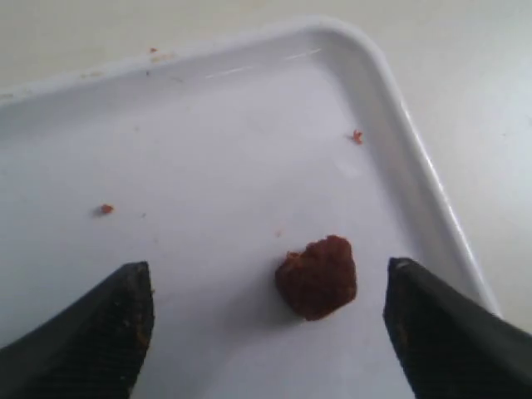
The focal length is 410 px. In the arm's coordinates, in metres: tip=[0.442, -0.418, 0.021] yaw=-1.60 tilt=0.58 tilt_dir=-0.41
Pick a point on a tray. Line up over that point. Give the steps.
Tray: pixel (217, 145)
Spot straight below the gripper: (242, 280)
Error right in the image: about -0.011 m
Error up in the image: about 0.054 m
Image right, in the arm's axes = (cos(yaw), sin(yaw)) = (cos(-1.60), sin(-1.60)) = (-0.029, -1.000)
Image up, in the arm's axes = (-sin(yaw), cos(yaw)) = (1.000, -0.029)
Move = error right * image right + error up * image up = -0.011 * (-0.029, -1.000) + 0.054 * (1.000, -0.029) = (0.054, 0.009) m
Goal = tip + move = (0.442, -0.418) + (0.054, 0.009) = (0.496, -0.409) m
Length of the move = sqrt(0.054^2 + 0.009^2) = 0.055 m
Lined up before the move (within 0.02 m)? 0.055 >= 0.02, so no
